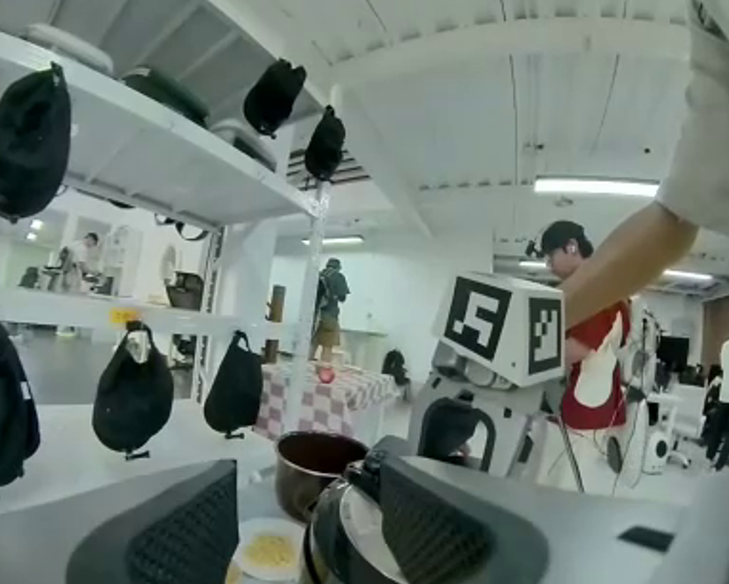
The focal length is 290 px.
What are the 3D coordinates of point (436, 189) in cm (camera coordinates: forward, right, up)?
(364.4, 93.0, 130.0)

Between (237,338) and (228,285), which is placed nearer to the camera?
(237,338)

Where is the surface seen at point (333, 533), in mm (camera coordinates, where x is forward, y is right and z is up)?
(191, -18, -198)

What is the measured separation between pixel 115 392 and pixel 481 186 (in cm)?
386.8

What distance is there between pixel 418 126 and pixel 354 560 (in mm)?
3019

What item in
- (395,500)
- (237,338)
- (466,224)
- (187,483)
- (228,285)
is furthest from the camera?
(466,224)

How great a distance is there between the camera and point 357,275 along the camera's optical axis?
494.1cm

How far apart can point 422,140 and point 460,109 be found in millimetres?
562

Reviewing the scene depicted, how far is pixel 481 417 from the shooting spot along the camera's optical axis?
222 mm

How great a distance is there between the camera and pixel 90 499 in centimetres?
4.8

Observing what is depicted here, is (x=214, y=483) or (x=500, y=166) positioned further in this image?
(x=500, y=166)

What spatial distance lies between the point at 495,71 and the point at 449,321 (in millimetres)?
2411

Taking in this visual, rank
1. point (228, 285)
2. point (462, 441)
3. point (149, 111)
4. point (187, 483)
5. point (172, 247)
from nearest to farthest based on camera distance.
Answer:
point (187, 483)
point (462, 441)
point (149, 111)
point (228, 285)
point (172, 247)

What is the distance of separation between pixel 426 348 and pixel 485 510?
4.49 m

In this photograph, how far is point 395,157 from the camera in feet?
10.23

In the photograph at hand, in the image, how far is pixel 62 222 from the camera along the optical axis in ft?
10.84

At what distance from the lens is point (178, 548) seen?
0.179ft

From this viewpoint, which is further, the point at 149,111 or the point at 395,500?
the point at 149,111

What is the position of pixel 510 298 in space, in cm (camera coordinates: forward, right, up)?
(19.0, 9.9, -0.4)

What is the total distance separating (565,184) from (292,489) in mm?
2938

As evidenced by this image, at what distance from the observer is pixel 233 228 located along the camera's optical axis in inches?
48.35

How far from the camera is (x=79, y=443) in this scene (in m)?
0.47

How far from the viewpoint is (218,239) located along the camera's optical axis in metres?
1.25
